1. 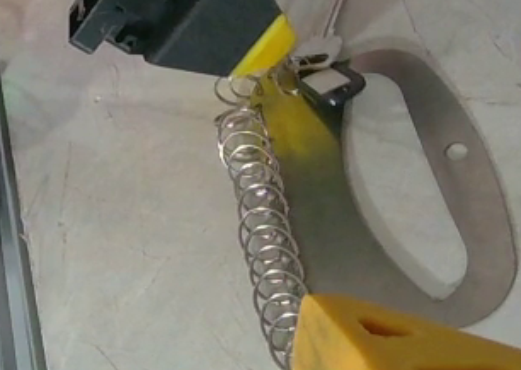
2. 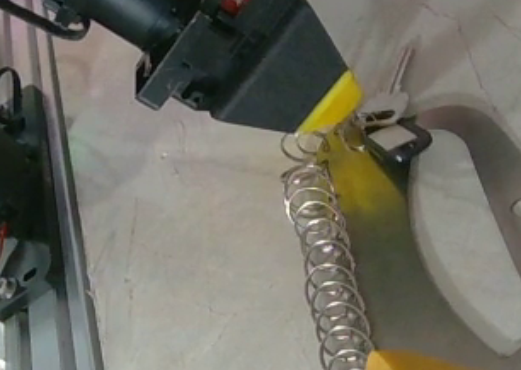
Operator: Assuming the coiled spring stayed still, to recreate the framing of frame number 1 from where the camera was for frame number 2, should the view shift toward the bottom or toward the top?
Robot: toward the bottom
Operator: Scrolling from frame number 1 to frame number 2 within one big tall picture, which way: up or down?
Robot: up
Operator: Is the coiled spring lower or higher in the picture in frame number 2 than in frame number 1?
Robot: lower
